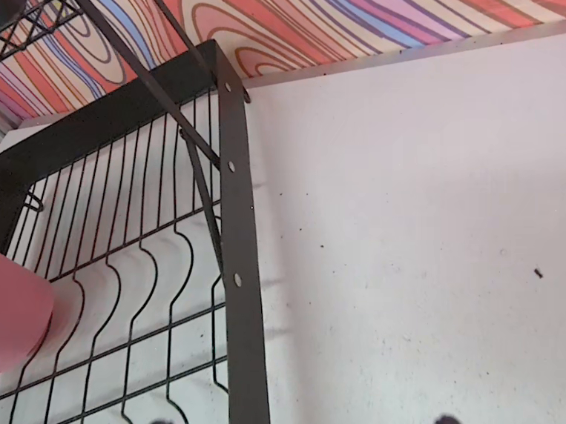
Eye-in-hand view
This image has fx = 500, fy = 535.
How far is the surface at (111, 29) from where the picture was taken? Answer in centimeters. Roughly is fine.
~28 centimeters.
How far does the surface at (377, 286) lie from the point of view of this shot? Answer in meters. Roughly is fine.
~0.33 meters.
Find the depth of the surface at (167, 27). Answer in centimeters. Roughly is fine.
~54 centimeters.
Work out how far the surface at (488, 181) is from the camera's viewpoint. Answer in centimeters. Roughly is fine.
~33 centimeters.
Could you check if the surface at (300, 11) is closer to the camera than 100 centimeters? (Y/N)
Y.
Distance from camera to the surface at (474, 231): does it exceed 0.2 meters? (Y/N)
Y.
